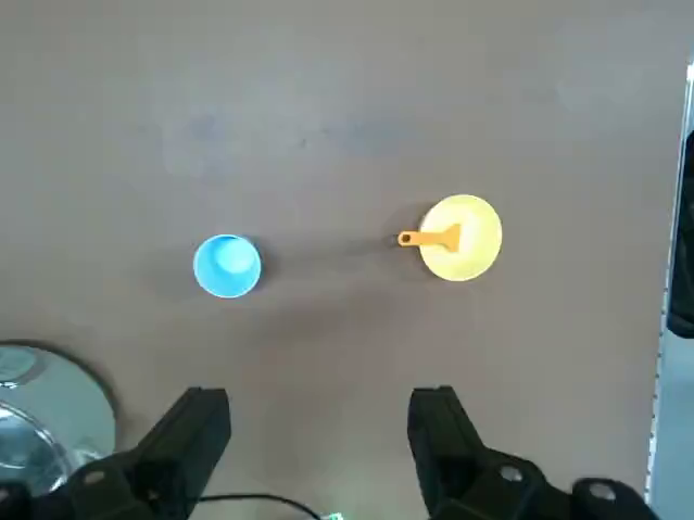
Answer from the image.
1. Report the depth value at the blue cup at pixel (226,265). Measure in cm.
Its depth is about 56.9 cm.
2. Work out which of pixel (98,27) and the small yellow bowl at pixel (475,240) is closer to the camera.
Pixel (98,27), I think.
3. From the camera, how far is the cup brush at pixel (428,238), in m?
The cup brush at pixel (428,238) sits about 0.569 m away.
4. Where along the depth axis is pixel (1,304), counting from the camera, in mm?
Depth: 542 mm.
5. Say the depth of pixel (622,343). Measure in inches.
That's 27.5 in.
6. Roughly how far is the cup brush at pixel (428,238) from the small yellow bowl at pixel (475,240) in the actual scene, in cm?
It comes to 8.9 cm.
